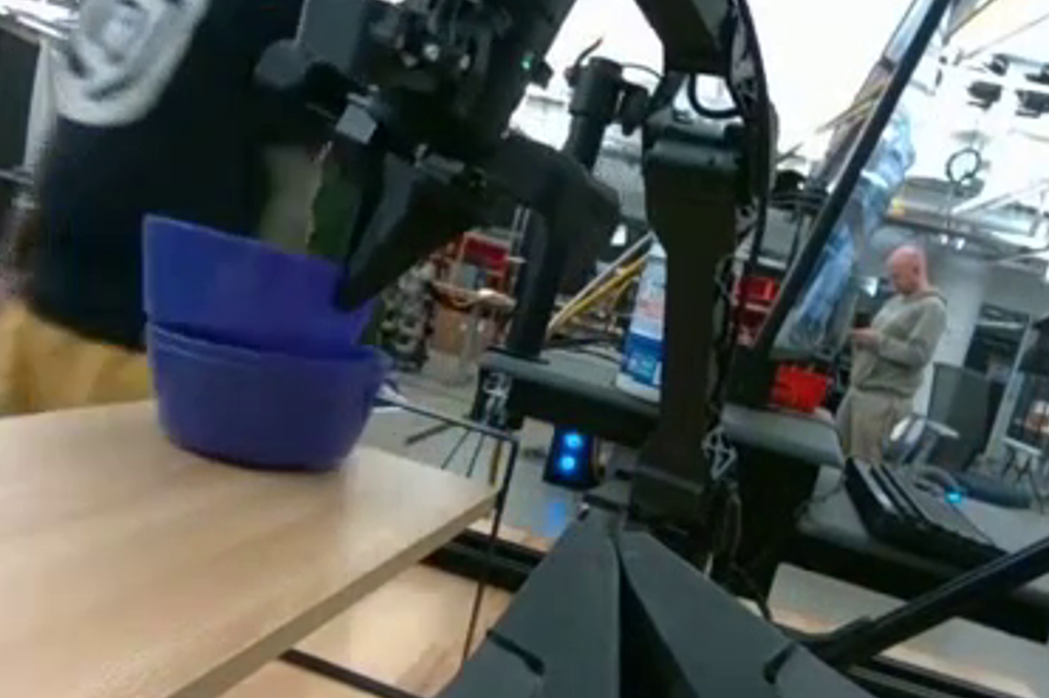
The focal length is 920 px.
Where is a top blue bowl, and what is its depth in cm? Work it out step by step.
Position in the image: (238, 292)
Edges: (146, 269), (366, 320)
Apparent span = sqrt((366 - 146)^2 + (320 - 269)^2) = 226 px
Actual span: about 10.6 cm
Distance = focal length * actual span / apparent span = 920 * 10.6 / 226 = 43.2 cm
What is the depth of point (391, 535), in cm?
39.7
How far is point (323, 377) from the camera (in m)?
0.43
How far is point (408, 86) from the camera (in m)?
0.39
